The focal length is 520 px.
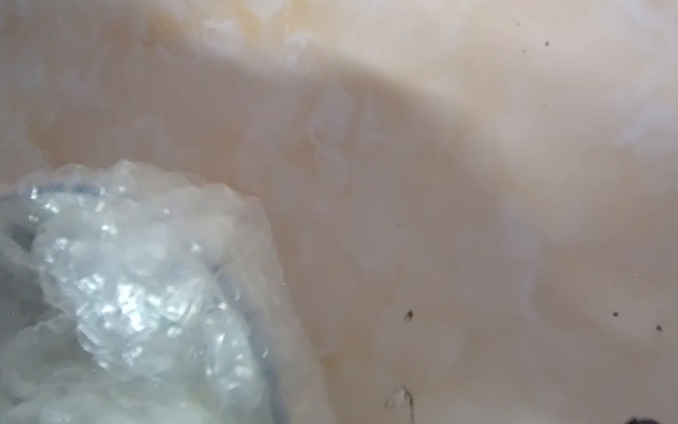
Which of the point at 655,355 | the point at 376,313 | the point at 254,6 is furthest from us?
the point at 254,6

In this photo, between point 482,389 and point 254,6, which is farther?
point 254,6

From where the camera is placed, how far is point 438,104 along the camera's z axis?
0.145m

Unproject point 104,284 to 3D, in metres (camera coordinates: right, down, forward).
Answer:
(-0.049, 0.014, 0.125)

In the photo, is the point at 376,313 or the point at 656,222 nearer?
the point at 656,222

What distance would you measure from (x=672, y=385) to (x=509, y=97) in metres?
0.078

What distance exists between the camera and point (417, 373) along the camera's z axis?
0.146 m

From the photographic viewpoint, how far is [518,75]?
135mm

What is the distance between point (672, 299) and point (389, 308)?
0.074m

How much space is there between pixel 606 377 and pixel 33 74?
22.3 centimetres

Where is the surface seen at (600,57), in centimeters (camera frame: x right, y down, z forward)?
(6.9, -3.8, 12.6)

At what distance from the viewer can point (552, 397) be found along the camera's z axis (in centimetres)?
13.0

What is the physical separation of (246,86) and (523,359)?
0.376 feet

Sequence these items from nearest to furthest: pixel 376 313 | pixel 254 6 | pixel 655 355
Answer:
pixel 655 355
pixel 376 313
pixel 254 6

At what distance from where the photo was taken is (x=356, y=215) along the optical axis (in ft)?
0.512

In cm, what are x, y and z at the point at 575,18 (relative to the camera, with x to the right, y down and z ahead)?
(6.4, -4.8, 12.8)

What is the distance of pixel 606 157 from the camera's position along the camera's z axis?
4.90 inches

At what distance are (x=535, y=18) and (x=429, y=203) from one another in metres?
0.056

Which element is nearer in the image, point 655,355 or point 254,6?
point 655,355

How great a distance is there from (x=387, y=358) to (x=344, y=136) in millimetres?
61

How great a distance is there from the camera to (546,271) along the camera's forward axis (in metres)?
0.131

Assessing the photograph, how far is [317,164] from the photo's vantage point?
0.532 feet

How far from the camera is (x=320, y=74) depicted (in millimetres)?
163
